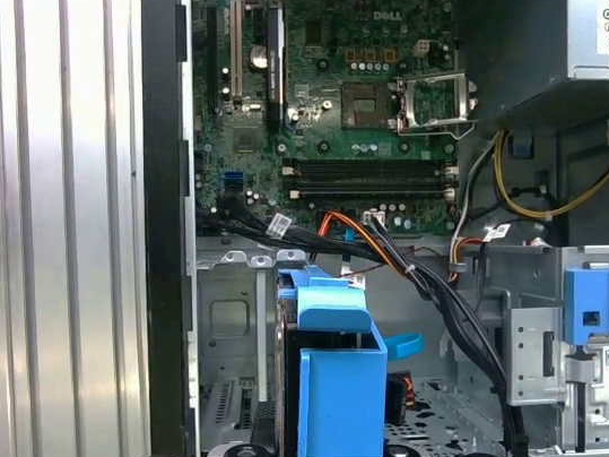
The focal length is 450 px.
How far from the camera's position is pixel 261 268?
0.879 ft

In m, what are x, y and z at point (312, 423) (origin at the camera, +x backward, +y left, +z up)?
(-0.102, -0.002, -0.045)

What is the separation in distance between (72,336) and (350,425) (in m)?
0.38

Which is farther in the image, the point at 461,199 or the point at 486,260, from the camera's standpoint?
the point at 461,199

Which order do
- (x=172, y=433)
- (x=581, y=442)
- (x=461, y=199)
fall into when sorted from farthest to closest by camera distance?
(x=461, y=199) → (x=581, y=442) → (x=172, y=433)

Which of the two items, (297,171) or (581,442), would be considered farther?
(297,171)

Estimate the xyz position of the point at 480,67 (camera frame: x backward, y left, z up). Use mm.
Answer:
(-400, -152, 139)

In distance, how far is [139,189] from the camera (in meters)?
0.42

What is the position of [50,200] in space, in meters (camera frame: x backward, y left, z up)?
(-0.405, 0.236, 0.026)

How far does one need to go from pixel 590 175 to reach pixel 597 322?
0.18 meters

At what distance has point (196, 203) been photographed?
0.40m

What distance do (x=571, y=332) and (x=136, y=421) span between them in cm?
36.9

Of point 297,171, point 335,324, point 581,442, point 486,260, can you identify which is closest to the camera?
point 335,324

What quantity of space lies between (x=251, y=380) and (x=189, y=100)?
262 mm

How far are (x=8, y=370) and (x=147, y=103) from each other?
314mm

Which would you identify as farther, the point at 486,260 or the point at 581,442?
the point at 486,260

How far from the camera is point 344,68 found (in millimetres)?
419

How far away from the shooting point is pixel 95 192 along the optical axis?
0.41 metres

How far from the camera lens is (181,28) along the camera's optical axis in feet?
0.83

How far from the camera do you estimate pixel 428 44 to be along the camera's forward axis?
41.5cm

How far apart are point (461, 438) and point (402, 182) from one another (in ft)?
0.71

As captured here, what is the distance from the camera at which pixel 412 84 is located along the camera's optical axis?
417mm

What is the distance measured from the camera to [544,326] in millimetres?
280
